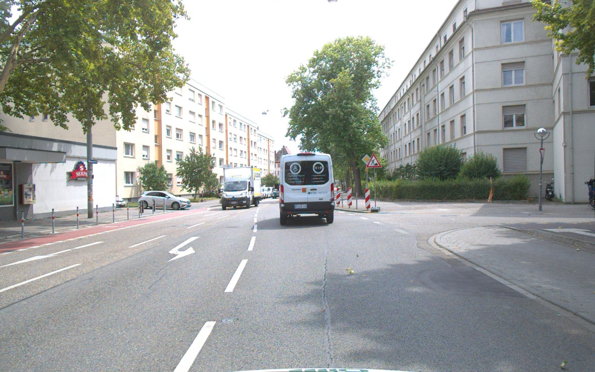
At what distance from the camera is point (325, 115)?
179 feet

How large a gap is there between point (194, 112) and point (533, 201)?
50416 millimetres

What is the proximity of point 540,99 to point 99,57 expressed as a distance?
30.5 meters

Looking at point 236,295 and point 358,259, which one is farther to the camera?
point 358,259

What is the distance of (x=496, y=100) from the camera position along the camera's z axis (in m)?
36.9

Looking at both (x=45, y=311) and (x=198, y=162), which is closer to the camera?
(x=45, y=311)

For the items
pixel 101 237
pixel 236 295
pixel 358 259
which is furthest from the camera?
pixel 101 237

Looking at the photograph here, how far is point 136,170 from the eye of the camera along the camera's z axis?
51392 millimetres

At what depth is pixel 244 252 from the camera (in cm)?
1118

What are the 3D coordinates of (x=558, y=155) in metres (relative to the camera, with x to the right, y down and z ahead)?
(16.41, -1.69, 32.06)

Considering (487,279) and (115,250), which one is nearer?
(487,279)

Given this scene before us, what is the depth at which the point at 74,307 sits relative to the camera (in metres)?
6.39

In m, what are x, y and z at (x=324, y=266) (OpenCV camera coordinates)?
(0.41, 1.47, 9.22)

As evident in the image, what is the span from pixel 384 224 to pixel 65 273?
11113mm

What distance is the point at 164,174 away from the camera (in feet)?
172

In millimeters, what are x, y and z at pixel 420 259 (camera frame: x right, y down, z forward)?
(2325, 1440, 9899)

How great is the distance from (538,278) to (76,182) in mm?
29991

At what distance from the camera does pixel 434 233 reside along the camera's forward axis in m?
14.3

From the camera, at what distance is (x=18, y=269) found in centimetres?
969

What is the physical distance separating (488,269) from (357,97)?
48946mm

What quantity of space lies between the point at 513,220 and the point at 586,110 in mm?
13383

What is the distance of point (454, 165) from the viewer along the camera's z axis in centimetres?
3549

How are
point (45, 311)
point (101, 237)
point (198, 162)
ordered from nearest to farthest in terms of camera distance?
point (45, 311)
point (101, 237)
point (198, 162)
